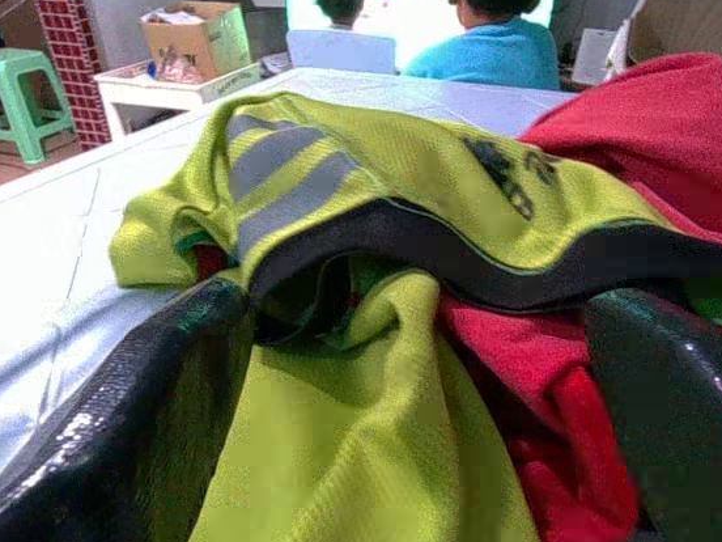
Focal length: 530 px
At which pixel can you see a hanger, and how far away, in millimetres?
I don't see a hanger.

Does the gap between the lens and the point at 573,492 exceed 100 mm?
yes

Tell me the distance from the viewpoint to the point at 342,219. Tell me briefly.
Somewhere near 160 mm.

